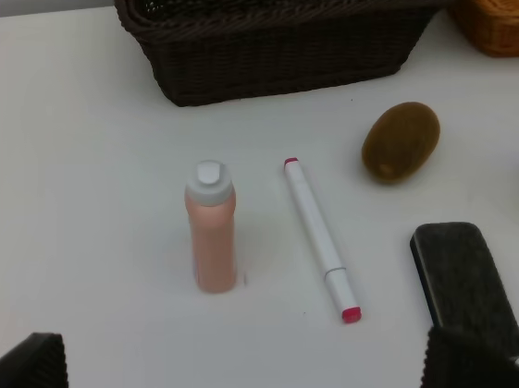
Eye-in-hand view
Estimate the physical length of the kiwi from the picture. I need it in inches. 2.9 inches.
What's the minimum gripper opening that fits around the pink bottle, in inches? 1.1 inches.
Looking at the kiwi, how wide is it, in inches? 2.0 inches.
